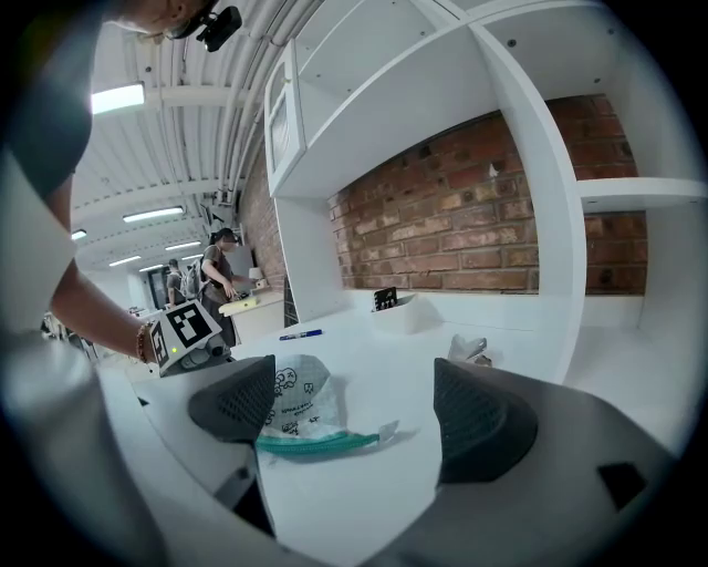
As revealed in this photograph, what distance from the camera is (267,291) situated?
6.883 feet

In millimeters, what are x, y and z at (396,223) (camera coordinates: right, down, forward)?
(154, -211, 568)

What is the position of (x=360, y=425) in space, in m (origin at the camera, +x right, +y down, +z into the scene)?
(0.009, 0.194, 0.185)

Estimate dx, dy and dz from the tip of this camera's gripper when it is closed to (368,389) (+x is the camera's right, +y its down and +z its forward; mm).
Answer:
(33, 128, 147)

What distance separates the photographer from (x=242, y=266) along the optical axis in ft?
7.50

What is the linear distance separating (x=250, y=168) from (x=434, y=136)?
2.67 metres

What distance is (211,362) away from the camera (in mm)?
187

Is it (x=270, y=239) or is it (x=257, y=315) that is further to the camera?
(x=270, y=239)

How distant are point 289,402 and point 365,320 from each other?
0.38 metres

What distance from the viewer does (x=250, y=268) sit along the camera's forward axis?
2381mm

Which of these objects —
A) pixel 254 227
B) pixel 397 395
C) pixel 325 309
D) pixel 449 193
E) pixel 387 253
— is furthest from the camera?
pixel 254 227

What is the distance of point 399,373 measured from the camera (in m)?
0.28

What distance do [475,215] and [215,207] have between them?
4.26 metres

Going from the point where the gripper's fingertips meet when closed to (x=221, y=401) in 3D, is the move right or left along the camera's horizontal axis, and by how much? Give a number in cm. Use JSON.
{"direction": "left", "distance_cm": 4.1}

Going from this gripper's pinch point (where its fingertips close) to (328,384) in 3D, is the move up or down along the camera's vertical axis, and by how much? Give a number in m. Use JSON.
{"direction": "down", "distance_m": 0.111}

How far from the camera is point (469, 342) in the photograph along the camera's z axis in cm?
26.5

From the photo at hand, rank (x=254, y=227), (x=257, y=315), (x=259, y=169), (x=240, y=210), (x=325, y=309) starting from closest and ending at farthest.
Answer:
(x=325, y=309), (x=257, y=315), (x=259, y=169), (x=254, y=227), (x=240, y=210)

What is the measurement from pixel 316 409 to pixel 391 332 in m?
0.28

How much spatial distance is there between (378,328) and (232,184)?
3.13m

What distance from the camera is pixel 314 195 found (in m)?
0.65

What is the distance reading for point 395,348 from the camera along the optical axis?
0.36 m

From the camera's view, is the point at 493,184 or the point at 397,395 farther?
the point at 493,184

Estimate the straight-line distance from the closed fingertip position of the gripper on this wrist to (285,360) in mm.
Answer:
181

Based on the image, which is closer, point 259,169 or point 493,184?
point 493,184

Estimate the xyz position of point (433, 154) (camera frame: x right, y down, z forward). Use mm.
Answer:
(241, -387, 405)

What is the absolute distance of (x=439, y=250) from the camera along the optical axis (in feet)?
1.58

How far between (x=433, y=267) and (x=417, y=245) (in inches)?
3.54
